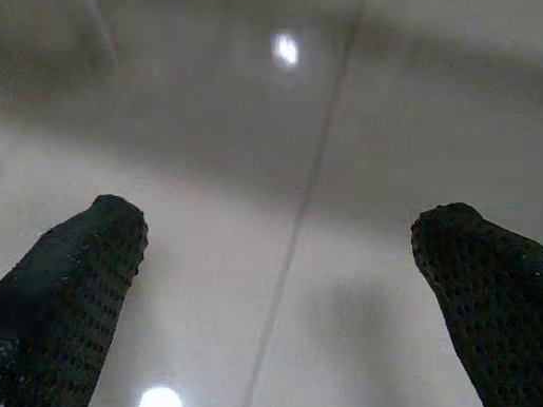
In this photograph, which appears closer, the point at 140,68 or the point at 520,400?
the point at 520,400

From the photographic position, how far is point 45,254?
6.9cm

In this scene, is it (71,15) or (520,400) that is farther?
(71,15)

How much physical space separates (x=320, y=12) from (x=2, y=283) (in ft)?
2.952

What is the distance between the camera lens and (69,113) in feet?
2.554

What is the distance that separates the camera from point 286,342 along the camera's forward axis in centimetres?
65.1

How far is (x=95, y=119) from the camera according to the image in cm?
77.6

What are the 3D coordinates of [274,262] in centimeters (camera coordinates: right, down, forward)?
(0.3, 9.4, 69.3)

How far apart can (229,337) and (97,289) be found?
60.9cm

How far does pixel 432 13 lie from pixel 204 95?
0.502m

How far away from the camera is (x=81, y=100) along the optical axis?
0.785 metres

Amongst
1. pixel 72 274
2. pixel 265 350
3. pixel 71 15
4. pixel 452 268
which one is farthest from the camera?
pixel 71 15

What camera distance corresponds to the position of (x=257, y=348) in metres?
0.648

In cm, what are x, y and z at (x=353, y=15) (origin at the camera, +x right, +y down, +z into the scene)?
(16.8, -38.8, 85.4)

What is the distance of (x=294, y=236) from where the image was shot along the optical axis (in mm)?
709

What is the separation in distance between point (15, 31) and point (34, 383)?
0.988 m

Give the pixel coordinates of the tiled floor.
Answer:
(316, 91)

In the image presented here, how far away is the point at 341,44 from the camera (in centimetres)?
83.7
